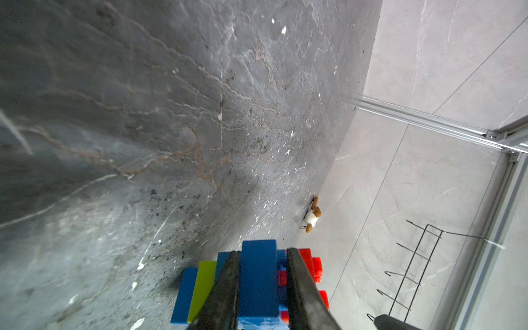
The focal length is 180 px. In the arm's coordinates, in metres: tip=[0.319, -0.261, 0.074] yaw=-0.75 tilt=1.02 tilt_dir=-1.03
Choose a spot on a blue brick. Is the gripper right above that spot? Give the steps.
Blue brick: at (259, 274)
Going straight down, the gripper lands at: (263, 262)
Offset right in the image ≈ -0.008 m
Offset up in the image ≈ 0.004 m
Image right, in the arm's axes = (cos(yaw), sin(yaw)) = (cos(-0.75), sin(-0.75)) = (0.732, -0.682)
Image up, in the arm's axes = (-sin(yaw), cos(yaw)) = (0.682, 0.732)
Move = offset right × image right + offset up × image up = -0.008 × (0.732, -0.682) + 0.004 × (0.682, 0.732) = (-0.003, 0.008) m
Goal = tip + move = (0.319, -0.261) + (-0.003, 0.008) = (0.316, -0.253) m
Length of the move = √((-0.003)² + 0.008²) = 0.009 m
Lined up (within 0.02 m)? 0.009 < 0.02, so yes
